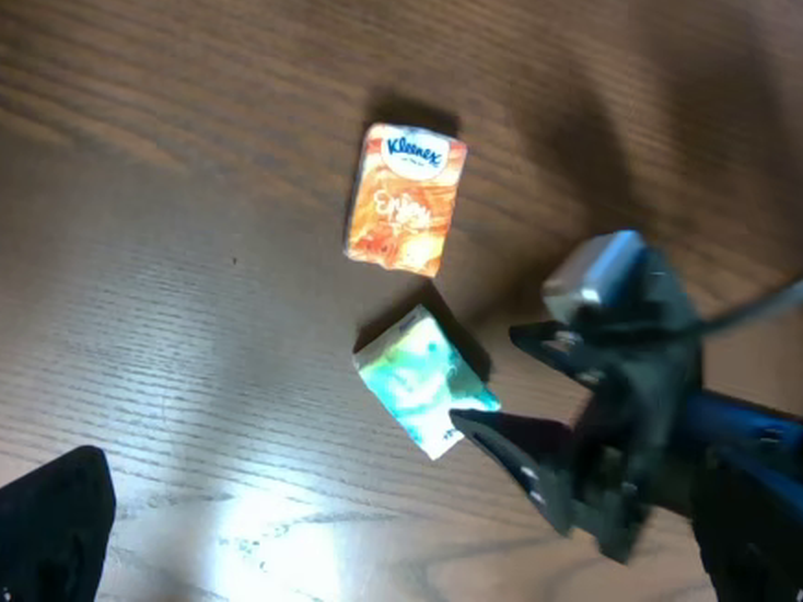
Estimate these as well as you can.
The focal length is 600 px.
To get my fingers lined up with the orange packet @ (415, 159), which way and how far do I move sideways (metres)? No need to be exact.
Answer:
right by 0.01 meters
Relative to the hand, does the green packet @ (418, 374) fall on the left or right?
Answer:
right
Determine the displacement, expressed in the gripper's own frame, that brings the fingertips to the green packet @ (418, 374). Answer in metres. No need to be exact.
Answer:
right by 0.01 meters, down by 0.12 meters, forward by 0.20 meters
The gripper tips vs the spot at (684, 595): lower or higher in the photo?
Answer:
higher
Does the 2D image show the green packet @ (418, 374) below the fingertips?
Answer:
no
